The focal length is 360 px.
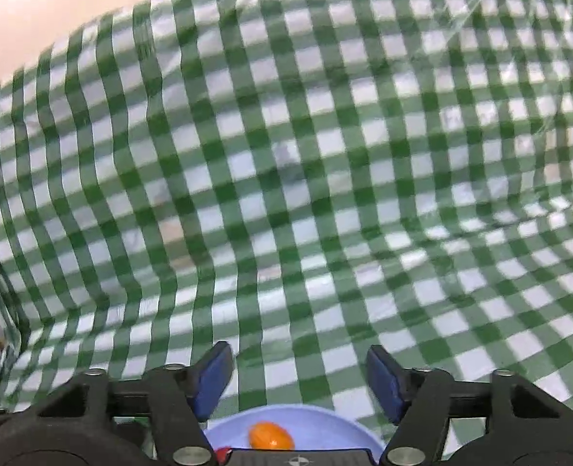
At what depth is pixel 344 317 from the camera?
39.5 cm

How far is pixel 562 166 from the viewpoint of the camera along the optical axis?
1.573 ft

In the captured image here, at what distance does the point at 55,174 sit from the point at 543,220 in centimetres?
72.6

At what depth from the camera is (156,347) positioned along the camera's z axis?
0.424m

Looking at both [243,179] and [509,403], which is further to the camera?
[243,179]

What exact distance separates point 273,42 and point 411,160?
25.2cm

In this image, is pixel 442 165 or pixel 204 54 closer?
pixel 204 54

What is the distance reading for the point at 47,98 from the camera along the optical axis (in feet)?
1.448

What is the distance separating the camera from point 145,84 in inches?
17.56

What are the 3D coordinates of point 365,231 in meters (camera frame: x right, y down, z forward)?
(0.115, -0.003, 0.521)

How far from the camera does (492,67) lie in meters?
0.448

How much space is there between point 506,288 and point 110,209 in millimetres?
536

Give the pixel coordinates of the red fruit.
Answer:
(222, 453)

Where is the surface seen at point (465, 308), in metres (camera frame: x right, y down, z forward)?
(0.197, 0.081, 0.358)

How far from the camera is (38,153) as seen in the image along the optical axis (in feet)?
1.503

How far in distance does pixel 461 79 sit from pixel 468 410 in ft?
1.678

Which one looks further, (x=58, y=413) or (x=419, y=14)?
(x=419, y=14)

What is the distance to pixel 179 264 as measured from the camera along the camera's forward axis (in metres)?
0.519
